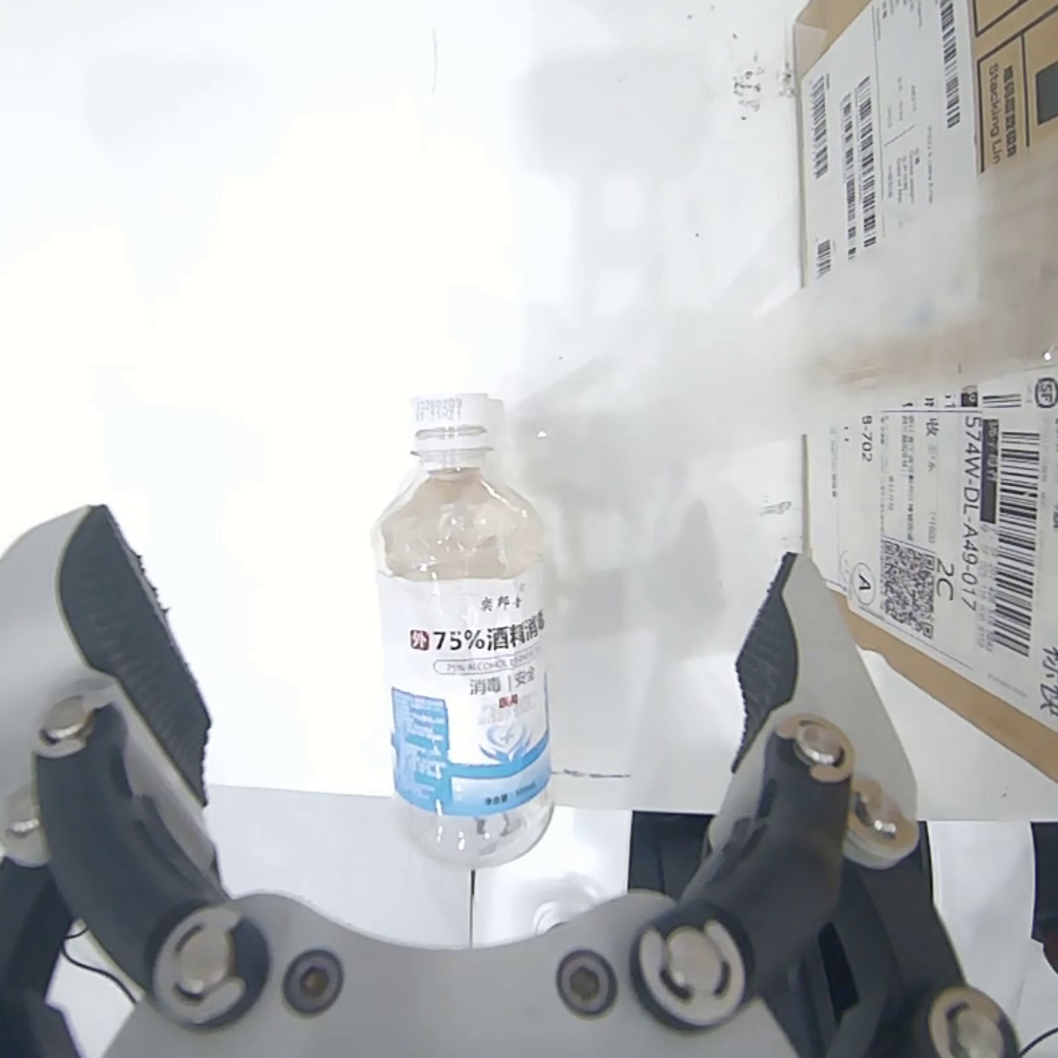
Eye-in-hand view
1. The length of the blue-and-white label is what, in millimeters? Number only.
88
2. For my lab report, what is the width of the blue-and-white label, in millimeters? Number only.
59
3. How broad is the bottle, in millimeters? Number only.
60
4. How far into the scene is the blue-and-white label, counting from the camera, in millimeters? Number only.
230
